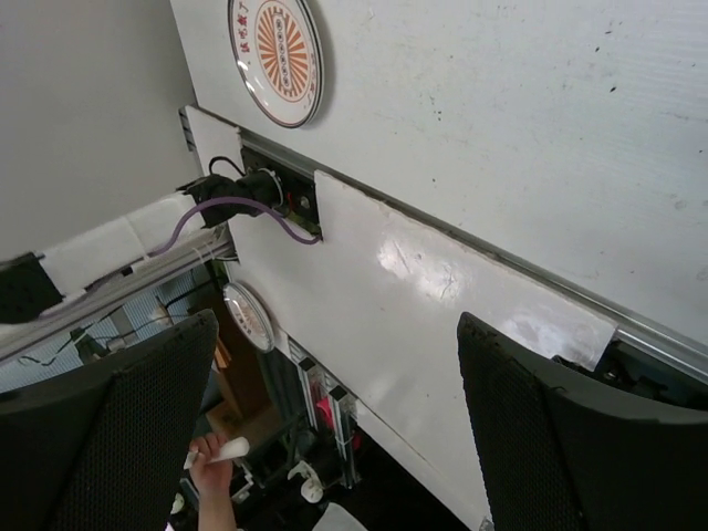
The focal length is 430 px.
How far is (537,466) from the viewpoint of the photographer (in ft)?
0.274

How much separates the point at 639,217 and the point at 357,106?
11.88 inches

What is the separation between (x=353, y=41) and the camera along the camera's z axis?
0.440 metres

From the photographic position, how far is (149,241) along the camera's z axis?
55.7 cm

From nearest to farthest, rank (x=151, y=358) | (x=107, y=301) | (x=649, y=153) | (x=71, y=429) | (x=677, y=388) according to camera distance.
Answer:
1. (x=71, y=429)
2. (x=151, y=358)
3. (x=649, y=153)
4. (x=677, y=388)
5. (x=107, y=301)

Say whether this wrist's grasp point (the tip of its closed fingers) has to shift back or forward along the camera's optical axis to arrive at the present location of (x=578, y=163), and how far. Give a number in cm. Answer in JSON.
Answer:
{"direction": "forward", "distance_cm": 17.9}

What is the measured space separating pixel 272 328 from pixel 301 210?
19.48 inches

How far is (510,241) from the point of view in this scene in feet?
1.353

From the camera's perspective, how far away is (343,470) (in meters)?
1.124

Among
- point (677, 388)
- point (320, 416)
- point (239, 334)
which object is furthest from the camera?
point (239, 334)

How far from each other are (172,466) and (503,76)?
349mm

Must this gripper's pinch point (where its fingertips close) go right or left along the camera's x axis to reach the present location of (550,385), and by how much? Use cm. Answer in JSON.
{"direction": "right", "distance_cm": 4.5}

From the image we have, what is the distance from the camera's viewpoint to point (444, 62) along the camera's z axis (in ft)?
1.228

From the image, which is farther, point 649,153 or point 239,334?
point 239,334

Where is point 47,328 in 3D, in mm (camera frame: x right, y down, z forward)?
(-594, 108, 828)

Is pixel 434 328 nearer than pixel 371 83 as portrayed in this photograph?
No

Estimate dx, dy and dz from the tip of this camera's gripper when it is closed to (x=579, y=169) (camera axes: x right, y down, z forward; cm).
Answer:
(17.9, -9.5, 18.1)

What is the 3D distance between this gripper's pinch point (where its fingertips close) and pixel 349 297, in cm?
55.8

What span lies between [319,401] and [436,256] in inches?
26.37

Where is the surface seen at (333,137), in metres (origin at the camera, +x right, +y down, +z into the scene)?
(-0.026, -0.168, 0.540)

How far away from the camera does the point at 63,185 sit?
77.9cm

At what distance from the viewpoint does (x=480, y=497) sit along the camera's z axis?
2.304ft

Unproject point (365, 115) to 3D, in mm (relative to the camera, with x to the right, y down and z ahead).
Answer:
(13, -173, 479)

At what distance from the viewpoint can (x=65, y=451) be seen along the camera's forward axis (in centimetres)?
7.2

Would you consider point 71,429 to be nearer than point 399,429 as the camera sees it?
Yes

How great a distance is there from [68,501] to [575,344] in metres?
0.423

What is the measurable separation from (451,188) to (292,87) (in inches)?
9.78
